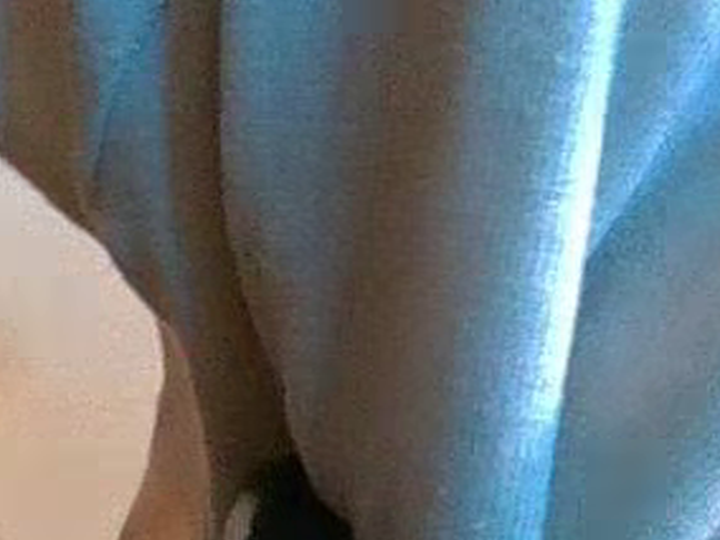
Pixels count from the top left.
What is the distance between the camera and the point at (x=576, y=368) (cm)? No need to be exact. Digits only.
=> 6
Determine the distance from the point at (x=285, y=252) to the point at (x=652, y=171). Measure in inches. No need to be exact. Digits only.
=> 1
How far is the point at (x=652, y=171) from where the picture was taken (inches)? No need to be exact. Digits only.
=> 3
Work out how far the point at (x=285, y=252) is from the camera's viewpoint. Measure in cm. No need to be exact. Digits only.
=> 7
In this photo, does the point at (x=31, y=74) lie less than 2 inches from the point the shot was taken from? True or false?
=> false
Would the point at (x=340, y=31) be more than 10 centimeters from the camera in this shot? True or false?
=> false
